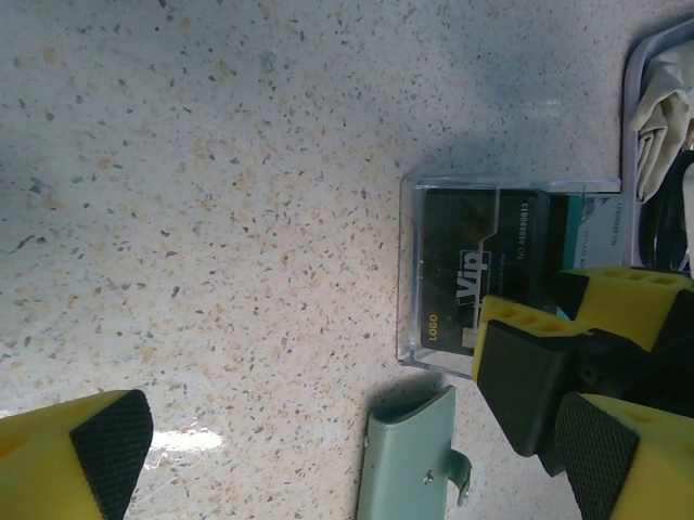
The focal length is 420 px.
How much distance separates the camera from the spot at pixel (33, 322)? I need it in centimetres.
roughly 12.9 centimetres

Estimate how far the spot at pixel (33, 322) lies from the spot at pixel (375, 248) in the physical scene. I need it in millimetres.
roughly 144 millimetres

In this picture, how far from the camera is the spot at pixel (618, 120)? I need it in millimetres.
roughly 381 millimetres

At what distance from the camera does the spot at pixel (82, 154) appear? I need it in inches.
roughly 5.1 inches

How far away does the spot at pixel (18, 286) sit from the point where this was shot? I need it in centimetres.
roughly 12.6 centimetres

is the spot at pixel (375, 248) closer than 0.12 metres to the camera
no

